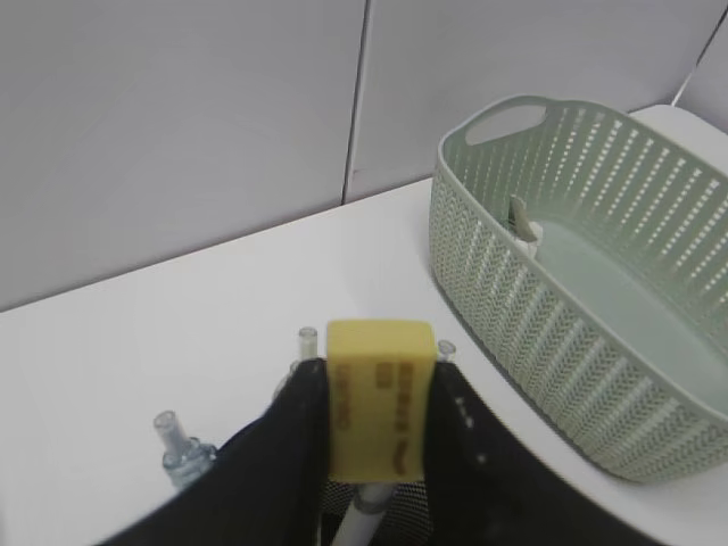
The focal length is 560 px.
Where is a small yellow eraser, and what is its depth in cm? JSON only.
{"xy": [380, 366], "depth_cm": 10.5}
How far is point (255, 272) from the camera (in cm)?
34.3
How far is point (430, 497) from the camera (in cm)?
10.9
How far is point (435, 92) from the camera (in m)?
0.379
